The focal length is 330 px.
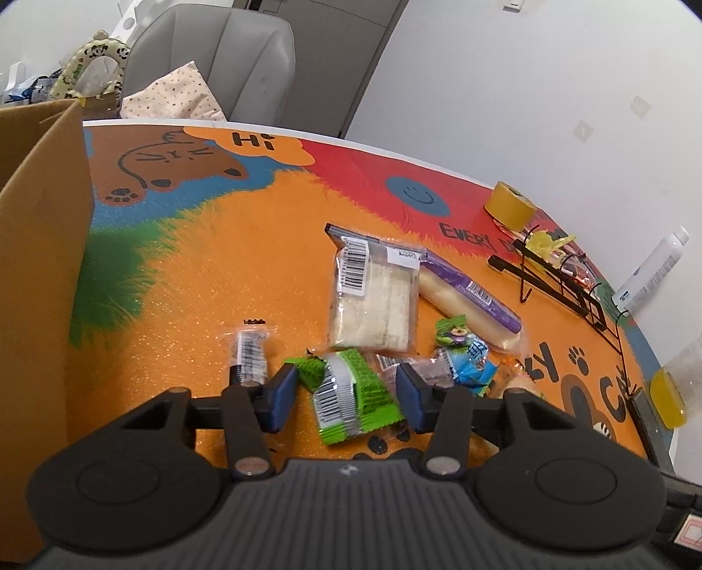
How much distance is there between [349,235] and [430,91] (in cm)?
135.0

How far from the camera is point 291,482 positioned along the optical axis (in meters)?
0.055

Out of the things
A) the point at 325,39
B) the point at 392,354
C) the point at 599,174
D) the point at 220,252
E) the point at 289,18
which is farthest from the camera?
the point at 325,39

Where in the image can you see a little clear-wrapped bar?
(251, 348)

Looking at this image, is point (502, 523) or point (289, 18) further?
point (289, 18)

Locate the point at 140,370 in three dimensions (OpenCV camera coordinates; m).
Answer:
(-0.105, 0.039, 0.138)

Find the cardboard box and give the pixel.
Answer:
[39, 245]

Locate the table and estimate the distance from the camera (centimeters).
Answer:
(210, 272), 19.9 centimeters

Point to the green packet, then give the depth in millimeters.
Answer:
[351, 394], 140 millimeters

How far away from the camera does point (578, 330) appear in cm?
34.8

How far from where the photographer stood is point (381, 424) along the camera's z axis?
13.9 cm

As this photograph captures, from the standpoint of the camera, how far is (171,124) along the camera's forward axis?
32.2 cm

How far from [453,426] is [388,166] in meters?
0.432

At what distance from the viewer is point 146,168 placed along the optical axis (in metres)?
0.249

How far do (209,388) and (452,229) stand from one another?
0.328m

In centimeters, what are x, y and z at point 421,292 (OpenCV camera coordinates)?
(5.8, 0.0, 25.3)

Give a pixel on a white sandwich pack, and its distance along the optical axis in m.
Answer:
[373, 298], 0.187 m

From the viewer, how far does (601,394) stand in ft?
0.908

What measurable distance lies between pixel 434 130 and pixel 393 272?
1239mm

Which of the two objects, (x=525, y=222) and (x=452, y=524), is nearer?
(x=452, y=524)

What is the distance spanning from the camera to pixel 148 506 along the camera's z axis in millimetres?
42

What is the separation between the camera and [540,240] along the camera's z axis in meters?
0.407
